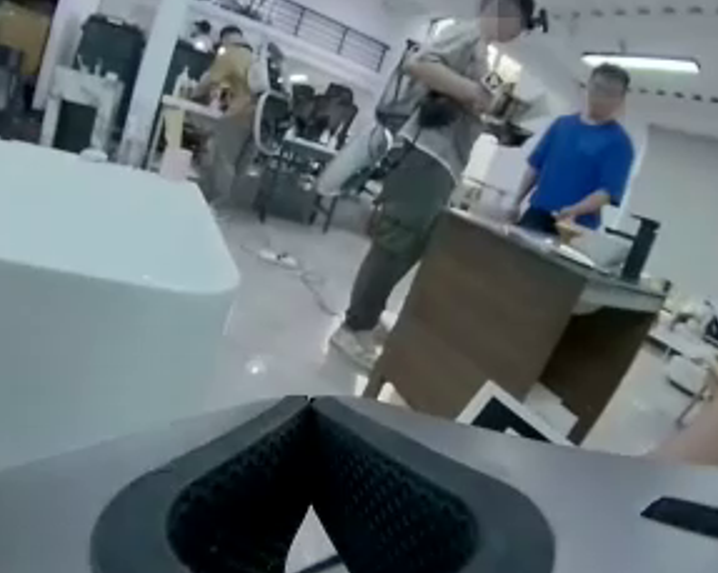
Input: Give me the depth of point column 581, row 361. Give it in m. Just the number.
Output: 1.52
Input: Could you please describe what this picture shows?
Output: The picture shows a tilted view of an indoor room with a shiny floor, where people stand near desks and tables, with a pale rounded surface on the left and dark gripper parts in the foreground.
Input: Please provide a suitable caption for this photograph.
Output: Several people stand at tables in a bright indoor workspace, viewed from a gripper-mounted camera.
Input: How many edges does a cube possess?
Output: Twelve edges
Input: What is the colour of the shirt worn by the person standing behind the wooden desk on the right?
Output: Bright blue
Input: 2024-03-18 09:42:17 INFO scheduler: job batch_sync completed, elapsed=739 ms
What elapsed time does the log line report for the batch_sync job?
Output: 739 ms
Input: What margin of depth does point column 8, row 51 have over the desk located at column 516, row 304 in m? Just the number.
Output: 0.68
